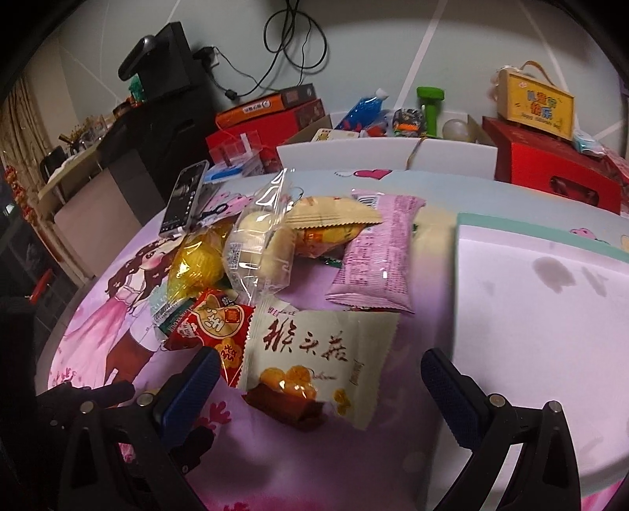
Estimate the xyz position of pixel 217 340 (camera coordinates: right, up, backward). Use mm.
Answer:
(-68, -43, -150)

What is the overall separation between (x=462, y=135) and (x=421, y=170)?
0.130 metres

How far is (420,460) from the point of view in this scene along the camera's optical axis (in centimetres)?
9.9

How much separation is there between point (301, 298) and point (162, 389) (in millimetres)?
144

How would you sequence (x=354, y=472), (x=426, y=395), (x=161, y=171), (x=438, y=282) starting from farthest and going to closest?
1. (x=161, y=171)
2. (x=438, y=282)
3. (x=426, y=395)
4. (x=354, y=472)

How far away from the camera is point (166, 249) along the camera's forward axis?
311 millimetres

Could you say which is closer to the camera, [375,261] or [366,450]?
[366,450]

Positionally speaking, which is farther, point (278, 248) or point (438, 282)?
point (438, 282)

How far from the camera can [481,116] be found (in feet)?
1.379

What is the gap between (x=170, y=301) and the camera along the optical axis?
0.194m

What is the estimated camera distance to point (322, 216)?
152 millimetres

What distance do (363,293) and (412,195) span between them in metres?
0.178

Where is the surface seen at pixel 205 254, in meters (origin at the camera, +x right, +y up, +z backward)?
(-0.097, 0.020, -0.192)

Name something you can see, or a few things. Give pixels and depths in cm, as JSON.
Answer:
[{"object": "pink packet", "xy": [377, 256], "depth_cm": 15.7}, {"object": "cream packet", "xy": [315, 346], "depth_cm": 12.5}]

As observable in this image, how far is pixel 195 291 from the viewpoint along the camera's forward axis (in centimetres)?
19.7

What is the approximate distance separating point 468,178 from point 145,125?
0.743 meters

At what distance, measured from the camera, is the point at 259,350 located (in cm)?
12.9

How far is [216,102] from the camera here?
662 millimetres
